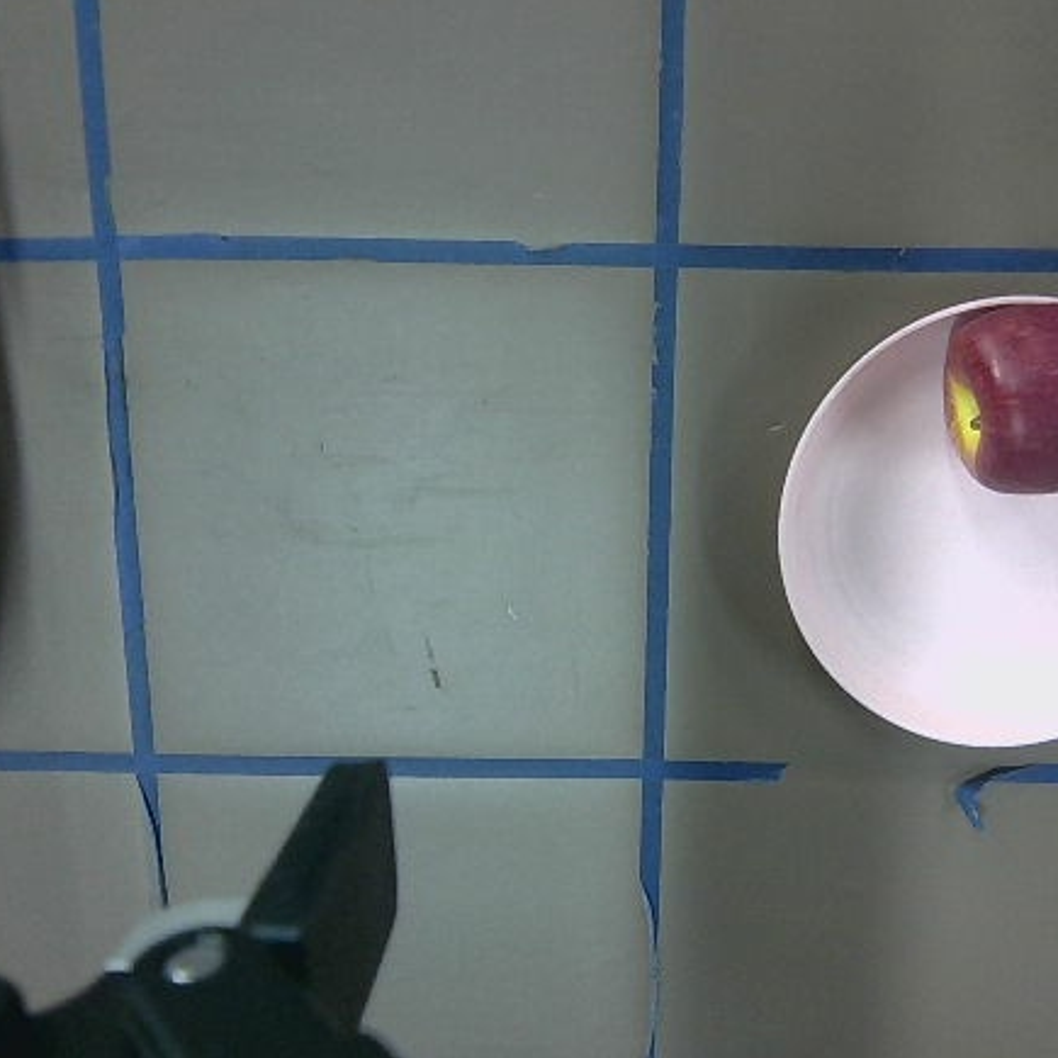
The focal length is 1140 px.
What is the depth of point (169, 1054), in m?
0.087
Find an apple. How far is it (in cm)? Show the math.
Pixel: (1049, 395)
Edges: (1048, 302), (1048, 492)
Size in the image = 492 - 302 = 190 px
Physical size ≈ 7.3 cm
Distance from the camera = focal length * physical size / size in the image = 1140 * 7.3 / 190 = 43.8 cm
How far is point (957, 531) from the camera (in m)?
0.506
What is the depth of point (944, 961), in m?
0.558
